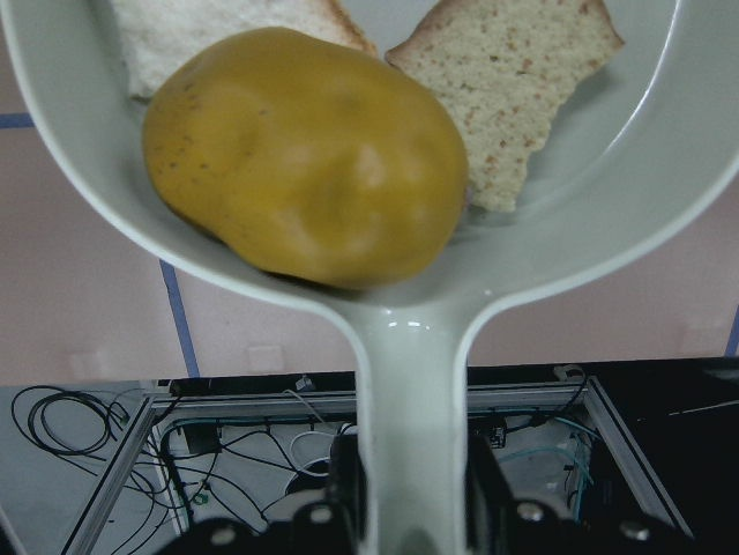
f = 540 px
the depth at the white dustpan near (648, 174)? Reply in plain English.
Along the camera's viewing axis, the white dustpan near (648, 174) is 18.1cm out.
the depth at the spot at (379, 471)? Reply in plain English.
Along the camera's viewing axis, the spot at (379, 471) is 14.8cm out.
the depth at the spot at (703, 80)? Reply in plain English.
Along the camera's viewing axis, the spot at (703, 80) is 17.9cm out.
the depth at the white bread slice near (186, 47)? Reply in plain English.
Along the camera's viewing axis, the white bread slice near (186, 47) is 19.4cm out.
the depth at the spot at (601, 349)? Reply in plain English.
Along the camera's viewing axis, the spot at (601, 349) is 47.4cm out.
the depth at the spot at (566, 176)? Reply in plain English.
Along the camera's viewing axis, the spot at (566, 176) is 20.6cm out.
